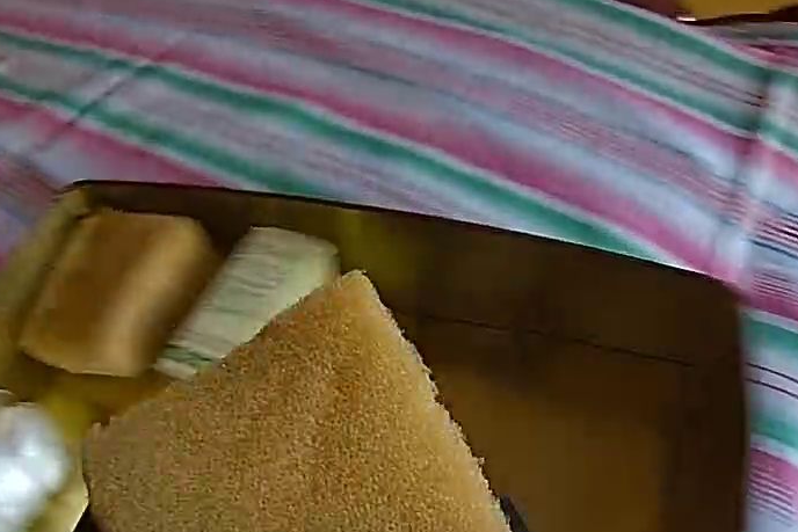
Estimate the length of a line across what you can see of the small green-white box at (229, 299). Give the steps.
Real size ≈ 6.9 cm
Edge pixels: (163, 348), (315, 237)
Size in pixels = √((315 - 163)² + (348 - 237)²) = 188 px
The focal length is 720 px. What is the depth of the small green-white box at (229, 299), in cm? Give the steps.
Depth = focal length · real size / size in pixels = 720 · 6.9 / 188 = 26.4 cm
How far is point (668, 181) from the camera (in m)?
0.310
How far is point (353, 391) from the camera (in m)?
0.104
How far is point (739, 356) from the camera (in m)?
0.200
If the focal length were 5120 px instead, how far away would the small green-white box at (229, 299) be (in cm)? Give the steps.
Depth = focal length · real size / size in pixels = 5120 · 6.9 / 188 = 187.9 cm
